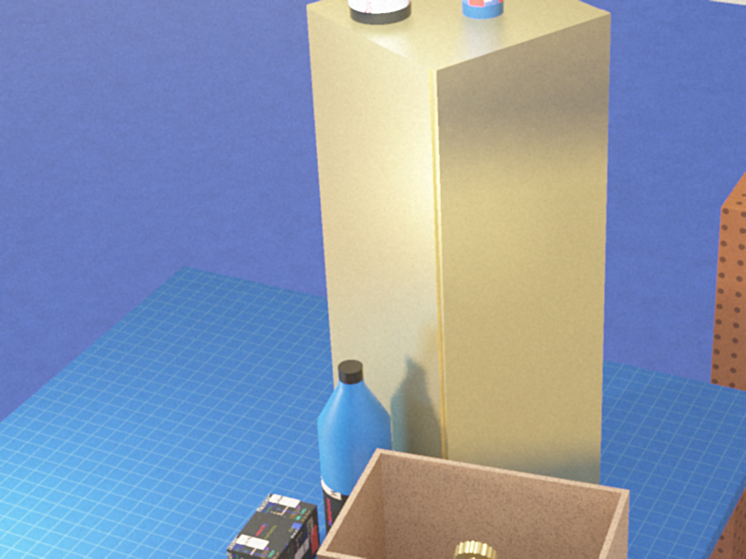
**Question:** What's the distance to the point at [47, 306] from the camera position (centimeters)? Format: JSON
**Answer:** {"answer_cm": 454}

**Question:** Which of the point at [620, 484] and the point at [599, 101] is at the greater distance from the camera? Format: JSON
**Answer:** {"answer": "point at [620, 484]"}

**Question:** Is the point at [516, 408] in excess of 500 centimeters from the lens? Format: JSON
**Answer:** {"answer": false}

